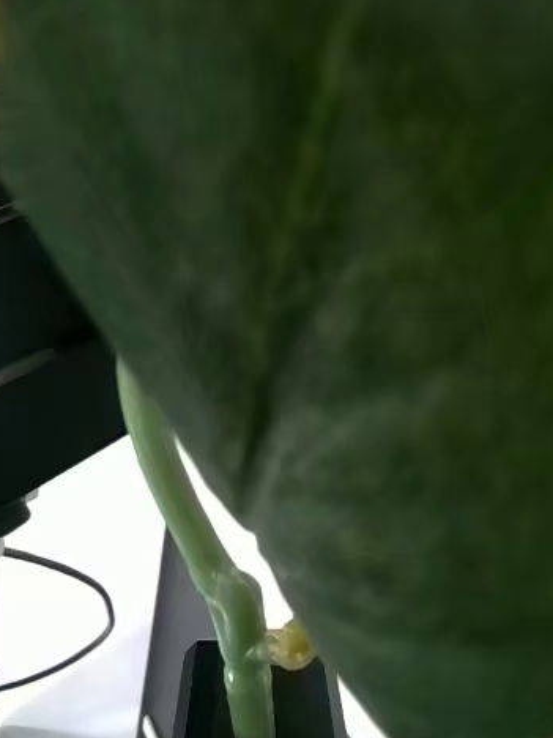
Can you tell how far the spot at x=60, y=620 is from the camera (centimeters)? Roughly 269.2 cm
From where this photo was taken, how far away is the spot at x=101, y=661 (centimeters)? Roughly 288.5 cm
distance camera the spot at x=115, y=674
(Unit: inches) Roughly 116.3 in
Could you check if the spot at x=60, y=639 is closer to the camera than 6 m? Yes
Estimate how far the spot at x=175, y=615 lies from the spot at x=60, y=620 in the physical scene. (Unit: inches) Roughly 19.7 in
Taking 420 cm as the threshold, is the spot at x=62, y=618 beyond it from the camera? No
